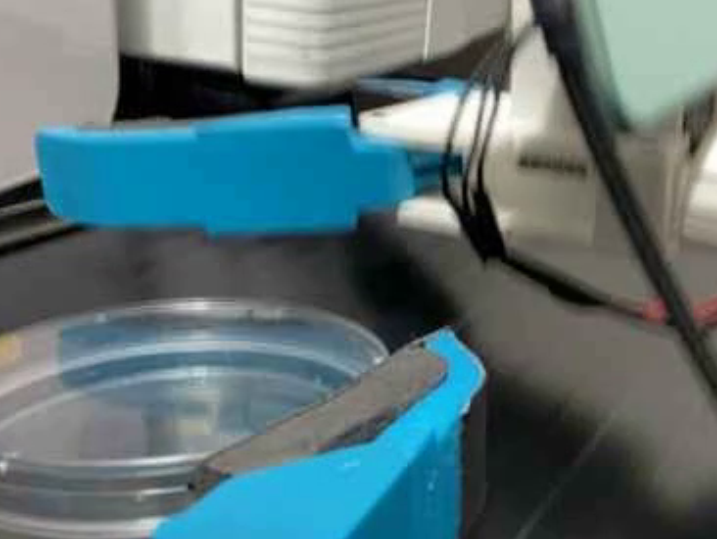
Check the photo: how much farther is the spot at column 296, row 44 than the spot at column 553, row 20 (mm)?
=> Approximately 288mm
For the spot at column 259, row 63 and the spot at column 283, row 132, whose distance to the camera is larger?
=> The spot at column 259, row 63
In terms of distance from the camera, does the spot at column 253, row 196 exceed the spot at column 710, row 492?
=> Yes
